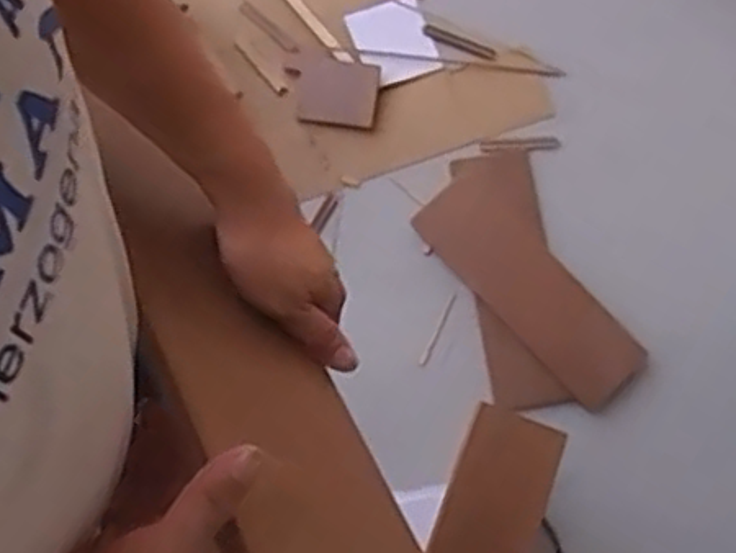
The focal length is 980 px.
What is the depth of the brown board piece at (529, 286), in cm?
148.5
